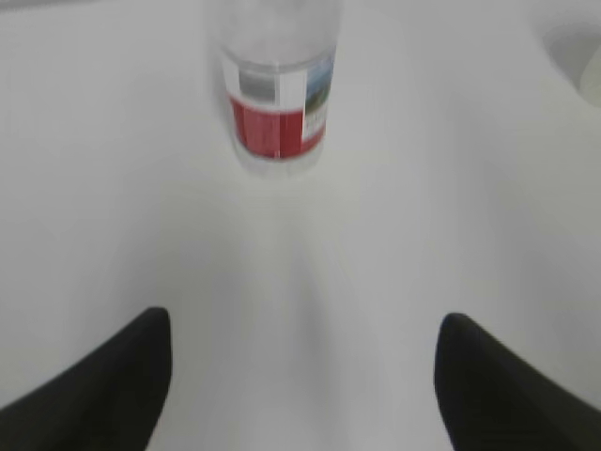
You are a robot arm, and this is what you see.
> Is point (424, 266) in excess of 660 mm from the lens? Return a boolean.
false
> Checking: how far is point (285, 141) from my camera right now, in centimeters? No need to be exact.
It's about 29 cm away.
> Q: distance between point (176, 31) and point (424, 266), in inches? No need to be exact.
The distance is about 11 in.
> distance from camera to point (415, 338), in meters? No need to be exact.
Around 0.28 m.
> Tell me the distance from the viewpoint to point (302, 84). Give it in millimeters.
It's about 245 mm away.
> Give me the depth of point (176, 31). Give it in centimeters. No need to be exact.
Maybe 39 cm.
